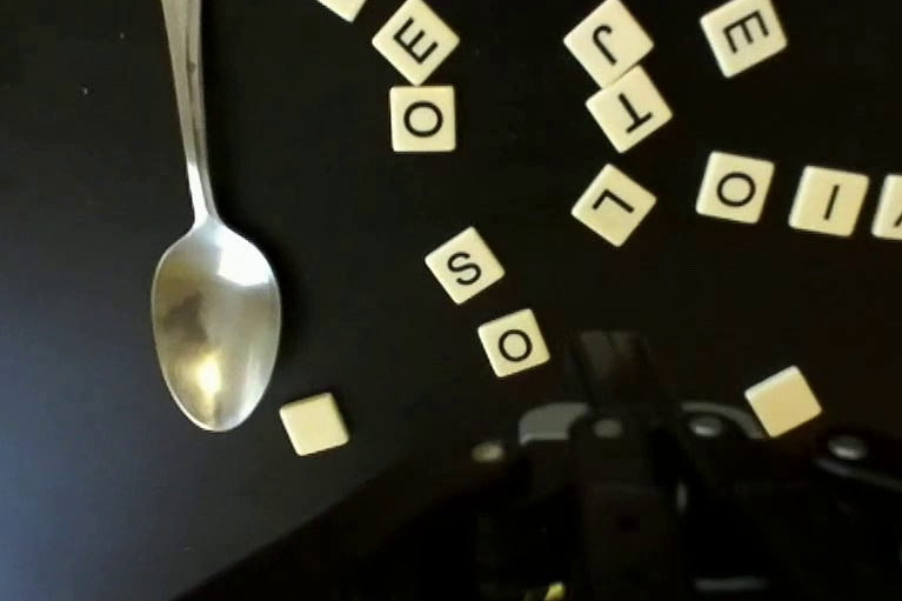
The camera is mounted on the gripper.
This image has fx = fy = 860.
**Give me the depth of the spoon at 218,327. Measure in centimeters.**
Roughly 27.0 cm.

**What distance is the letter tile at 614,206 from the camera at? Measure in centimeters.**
Approximately 26.4 cm.

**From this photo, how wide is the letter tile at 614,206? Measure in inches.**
Something like 0.8 in.

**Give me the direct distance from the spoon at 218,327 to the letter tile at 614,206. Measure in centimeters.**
About 12.9 cm apart.

